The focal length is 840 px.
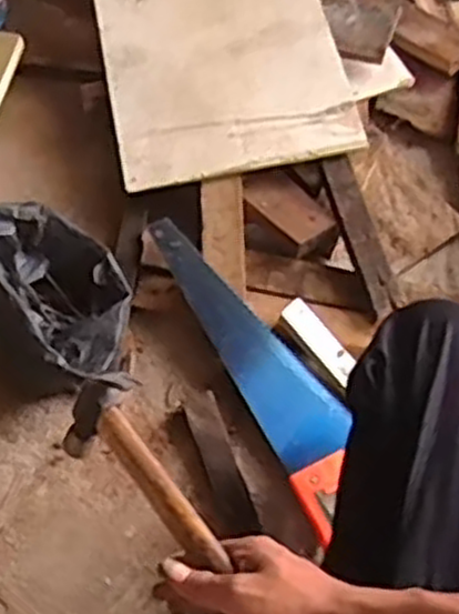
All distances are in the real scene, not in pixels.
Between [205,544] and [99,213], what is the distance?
47.8 cm

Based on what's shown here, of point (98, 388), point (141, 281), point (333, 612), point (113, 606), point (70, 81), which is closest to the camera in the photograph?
point (333, 612)

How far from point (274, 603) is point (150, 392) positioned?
372mm

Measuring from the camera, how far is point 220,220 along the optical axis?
0.92 metres

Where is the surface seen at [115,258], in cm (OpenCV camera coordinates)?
(-12.3, -5.2, 90.3)

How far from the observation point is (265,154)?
93.8cm

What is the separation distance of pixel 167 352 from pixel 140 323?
0.05 m

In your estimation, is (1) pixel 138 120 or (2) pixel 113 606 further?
(1) pixel 138 120

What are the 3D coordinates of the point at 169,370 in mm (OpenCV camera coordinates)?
(-63, 66, 867)

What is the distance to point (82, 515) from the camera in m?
0.78

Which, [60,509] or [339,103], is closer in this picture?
[60,509]

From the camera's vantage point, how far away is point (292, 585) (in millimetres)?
512

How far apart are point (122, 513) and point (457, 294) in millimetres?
442

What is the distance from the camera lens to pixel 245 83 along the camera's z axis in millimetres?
973

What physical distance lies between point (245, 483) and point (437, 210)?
1.318ft

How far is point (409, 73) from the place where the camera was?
103.8cm

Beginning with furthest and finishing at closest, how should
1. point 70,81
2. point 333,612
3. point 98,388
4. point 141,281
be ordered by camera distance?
point 70,81 > point 141,281 > point 98,388 > point 333,612

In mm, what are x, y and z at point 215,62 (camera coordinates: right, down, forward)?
(-17, -283, 986)

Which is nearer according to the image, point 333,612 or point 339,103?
point 333,612

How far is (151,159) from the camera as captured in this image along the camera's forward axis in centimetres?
93.9

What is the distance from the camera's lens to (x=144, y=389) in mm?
854

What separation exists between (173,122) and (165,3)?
167 millimetres

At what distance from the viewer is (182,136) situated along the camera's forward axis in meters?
0.95
